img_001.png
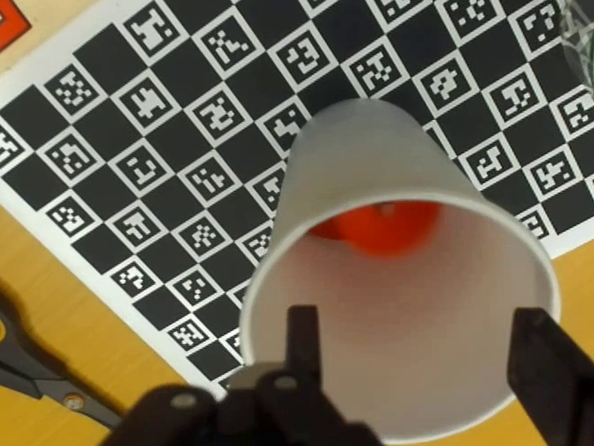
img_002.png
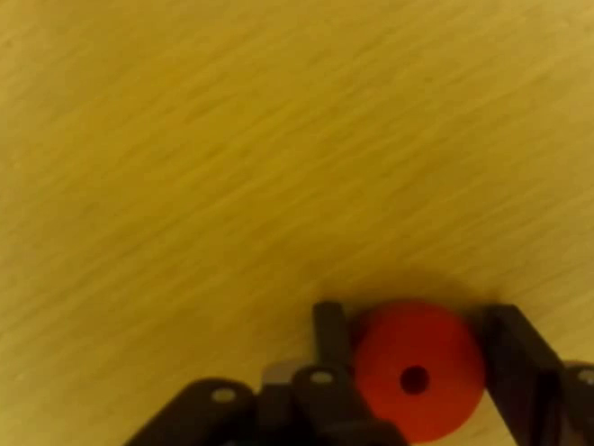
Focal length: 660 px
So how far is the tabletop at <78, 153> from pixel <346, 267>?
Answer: 7.3cm
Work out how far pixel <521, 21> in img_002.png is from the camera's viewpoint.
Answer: 15.9cm
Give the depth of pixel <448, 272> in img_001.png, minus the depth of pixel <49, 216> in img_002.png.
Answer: 7.1cm
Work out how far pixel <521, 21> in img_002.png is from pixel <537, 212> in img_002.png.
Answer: 4.6cm
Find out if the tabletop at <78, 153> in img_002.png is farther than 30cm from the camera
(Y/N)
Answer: N
